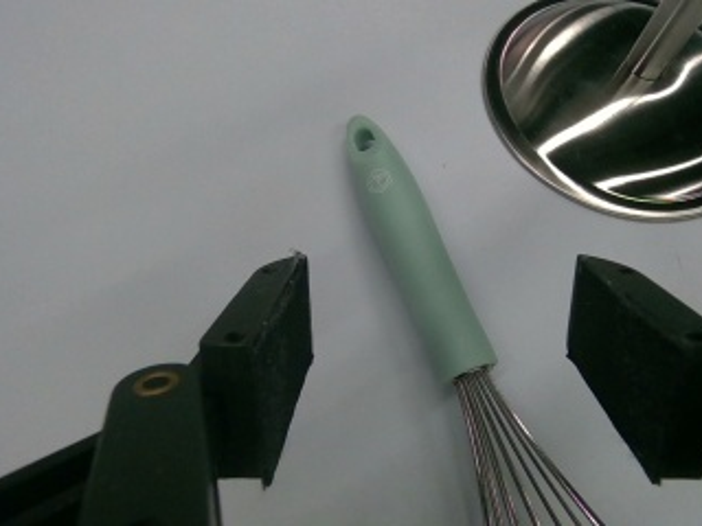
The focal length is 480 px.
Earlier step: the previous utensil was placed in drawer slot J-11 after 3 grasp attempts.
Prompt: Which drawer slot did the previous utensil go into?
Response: The previous utensil went into drawer slot J-11.

Prompt: Checking: how far is the mint-green handle at (x=420, y=257) from my camera right now? In centimeters, please. No need to be exact.
Response: about 18 cm

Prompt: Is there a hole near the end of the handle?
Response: Yes, there is a hole near the end of the handle.

Prompt: Using depth, how far is point (x=571, y=53) from point (x=369, y=443)? In centimeters, please. No need to be exact.
Response: about 22 cm

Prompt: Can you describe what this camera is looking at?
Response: A whisk with a pale green grip and metal wires lies on a plain, light surface between two dark gripper jaws. Part of a shiny, round metal object with a metal bar rising from it shows in the top right corner.

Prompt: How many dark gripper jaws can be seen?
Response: There are two dark gripper jaws.

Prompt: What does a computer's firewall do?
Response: A firewall monitors network traffic and blocks connections that its rules don't allow.

Prompt: Which one's nearer, point (x=571, y=53) or point (x=12, y=413)?
Response: point (x=12, y=413)

Prompt: Distance, point (x=626, y=69) to the mint-green handle at (x=420, y=257)? In centimeters, please. No need to be exact.
Response: about 15 cm

